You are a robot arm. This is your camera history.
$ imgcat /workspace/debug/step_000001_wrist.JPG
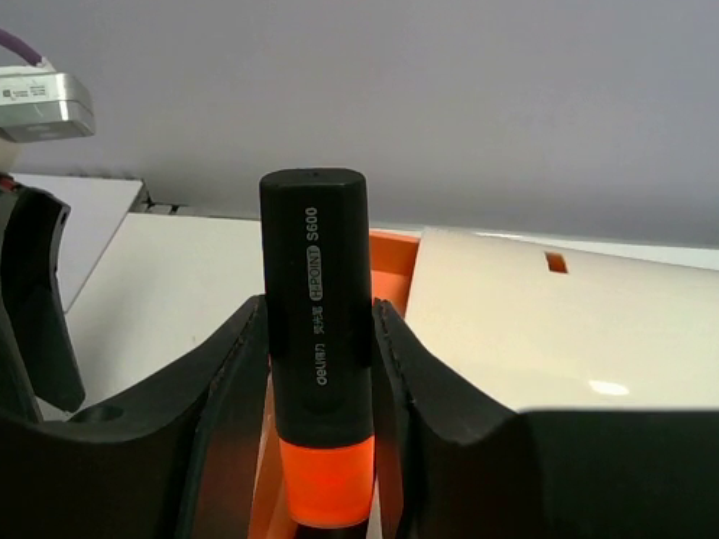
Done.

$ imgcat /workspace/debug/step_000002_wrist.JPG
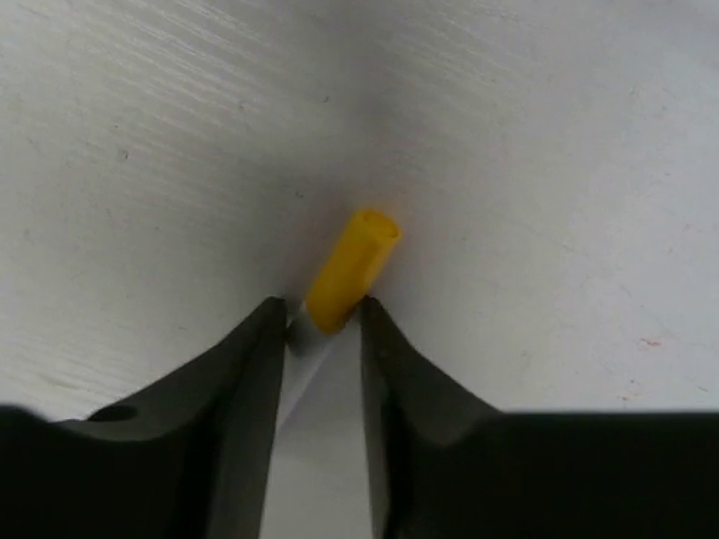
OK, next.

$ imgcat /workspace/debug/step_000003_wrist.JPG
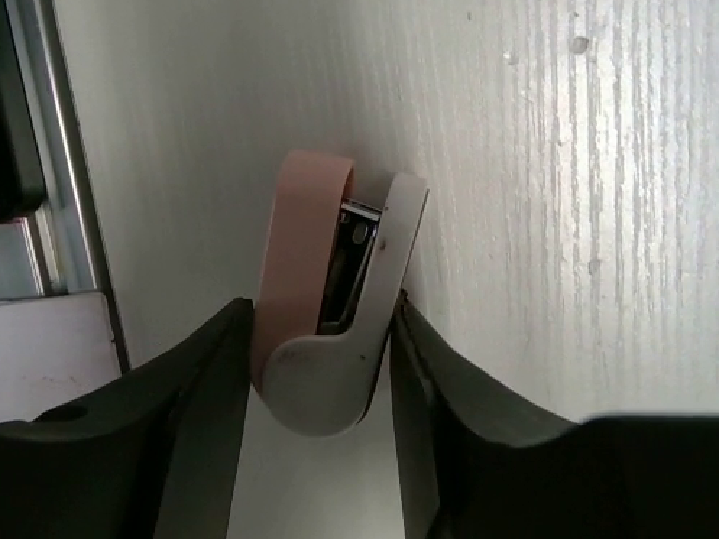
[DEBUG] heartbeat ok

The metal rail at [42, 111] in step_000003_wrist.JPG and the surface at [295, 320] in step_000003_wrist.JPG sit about four inches from each other.
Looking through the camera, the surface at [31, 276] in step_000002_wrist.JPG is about six inches away.
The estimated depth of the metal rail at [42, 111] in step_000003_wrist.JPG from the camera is six inches.
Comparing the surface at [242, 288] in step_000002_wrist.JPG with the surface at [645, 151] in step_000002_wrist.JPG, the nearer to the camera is the surface at [645, 151] in step_000002_wrist.JPG.
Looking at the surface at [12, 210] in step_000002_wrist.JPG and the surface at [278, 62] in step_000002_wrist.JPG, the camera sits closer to the surface at [278, 62] in step_000002_wrist.JPG.
